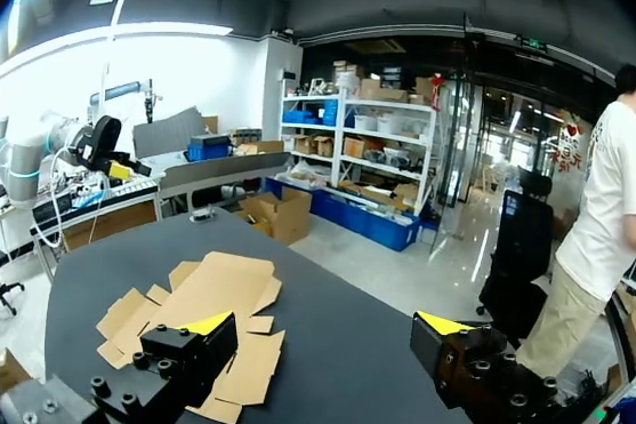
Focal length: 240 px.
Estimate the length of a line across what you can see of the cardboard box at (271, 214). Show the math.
True size ≈ 56.6 cm
Opposite edges: (248, 213), (308, 217)
Apparent size = √((308 − 248)² + (217 − 213)²) = 60 px
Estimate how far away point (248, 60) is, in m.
2.917
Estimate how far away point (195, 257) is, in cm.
56.0
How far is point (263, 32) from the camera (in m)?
2.686
